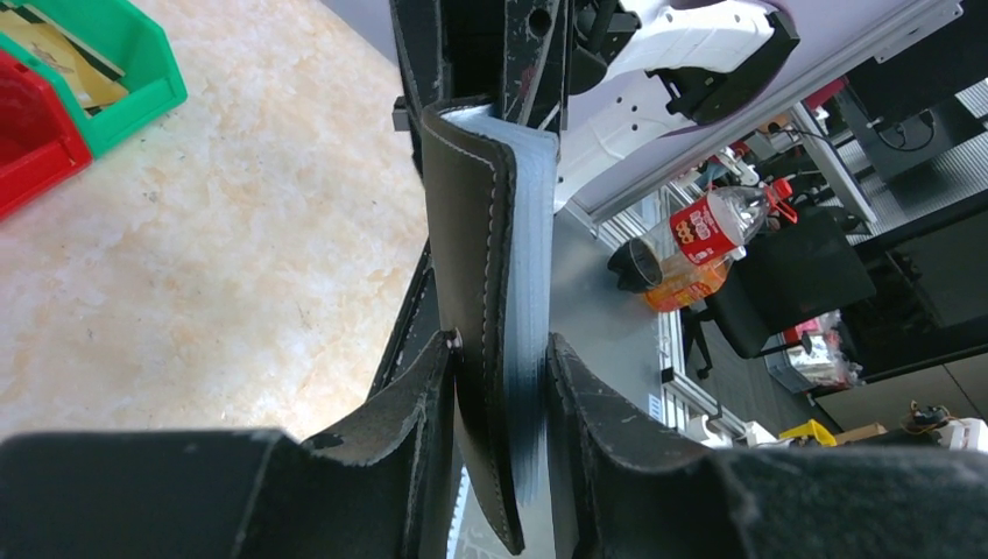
Q: How far does the TCP still need to travel forward to reach the level of the red bin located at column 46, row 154 (mm)?
A: 231 mm
Q: How far do I need to slide sideways to line up with the red bin (mm)?
A: 343 mm to the left
